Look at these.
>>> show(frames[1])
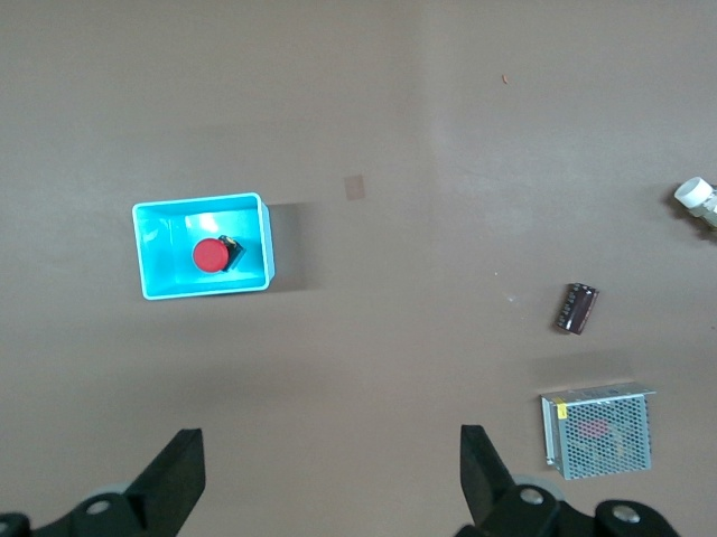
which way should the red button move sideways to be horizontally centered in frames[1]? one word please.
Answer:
right
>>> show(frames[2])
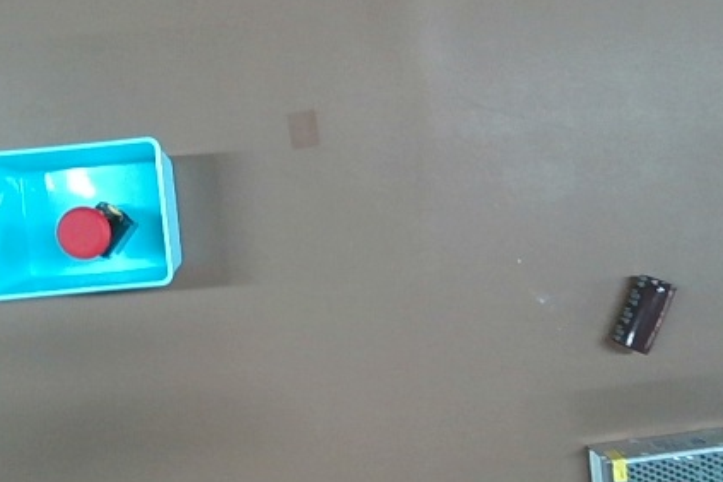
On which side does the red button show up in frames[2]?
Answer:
left
